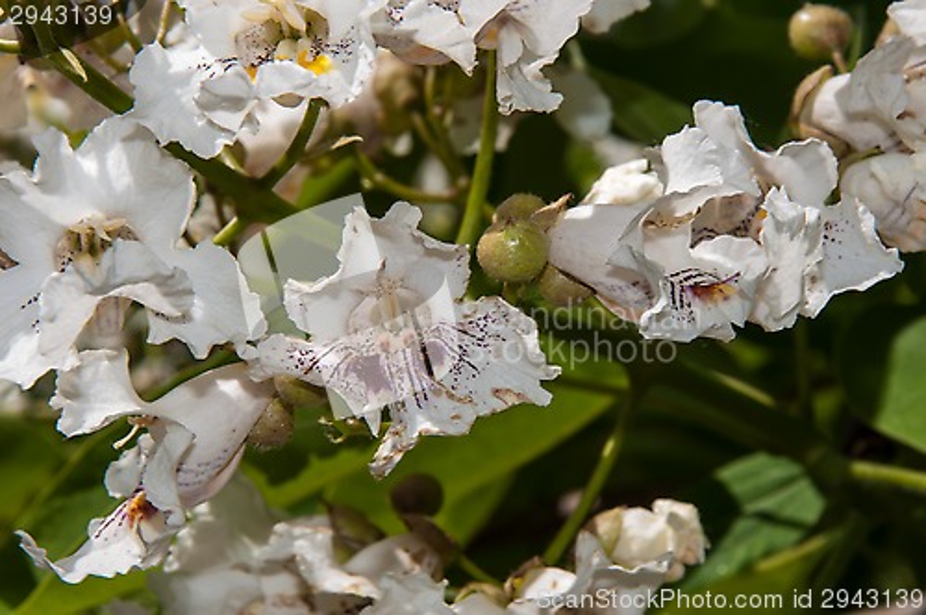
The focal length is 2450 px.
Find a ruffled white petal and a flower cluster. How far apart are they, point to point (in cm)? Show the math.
Ruffled white petal: pixel (210, 302), depth ≈ 33.3 cm
Flower cluster: pixel (721, 232), depth ≈ 35.5 cm
Difference in the image plane ≈ 7.2 cm
Depth difference = 35.5 - 33.3 = 2.2 cm
Total distance = √(difference in the image plane² + depth difference²) = √(7.2² + 2.2²) = 7.5 cm
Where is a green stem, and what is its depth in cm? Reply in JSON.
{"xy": [482, 160], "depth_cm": 36.4}
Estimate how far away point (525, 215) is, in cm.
34.5
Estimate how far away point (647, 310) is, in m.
0.338
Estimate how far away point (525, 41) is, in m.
0.344
